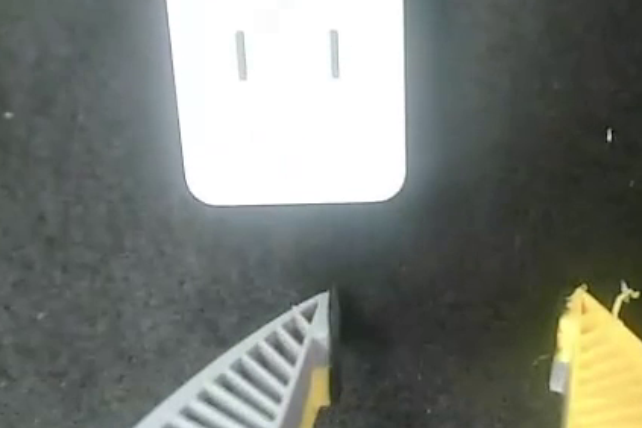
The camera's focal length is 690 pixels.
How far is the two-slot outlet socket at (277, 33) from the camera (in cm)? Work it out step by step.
Actual span ≈ 3.3 cm
Edges: (170, 35), (403, 31)
Span in pixels = √((403 - 170)² + (35 - 31)²) = 233 px
Depth = focal length · actual span / span in pixels = 690 · 3.3 / 233 = 9.8 cm
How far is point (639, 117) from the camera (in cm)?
11.8
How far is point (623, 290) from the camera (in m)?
0.126
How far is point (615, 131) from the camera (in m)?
0.119
